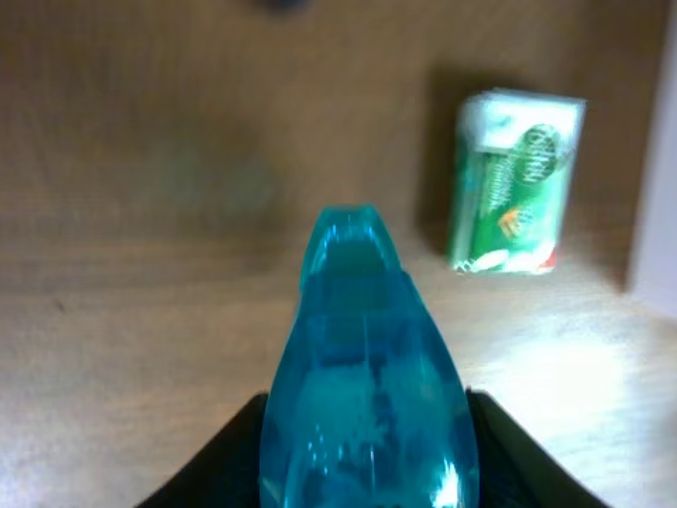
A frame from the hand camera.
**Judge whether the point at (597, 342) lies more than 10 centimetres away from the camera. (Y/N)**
Y

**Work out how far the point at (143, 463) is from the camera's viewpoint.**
It's about 10 inches away.

